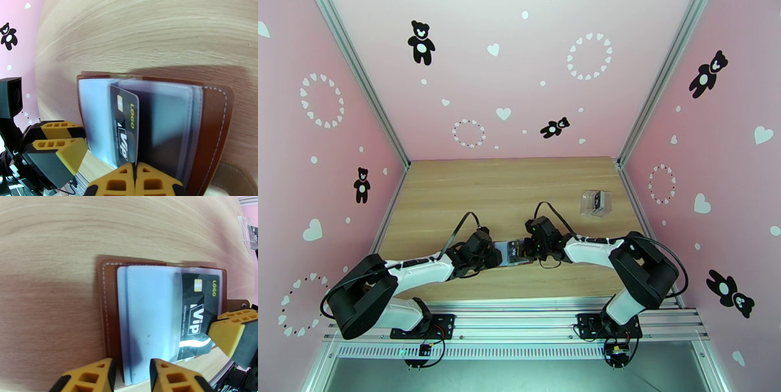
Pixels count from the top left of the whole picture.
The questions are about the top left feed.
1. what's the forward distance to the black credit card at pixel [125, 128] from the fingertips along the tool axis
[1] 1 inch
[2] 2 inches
1
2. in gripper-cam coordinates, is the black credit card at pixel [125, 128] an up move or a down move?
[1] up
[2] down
1
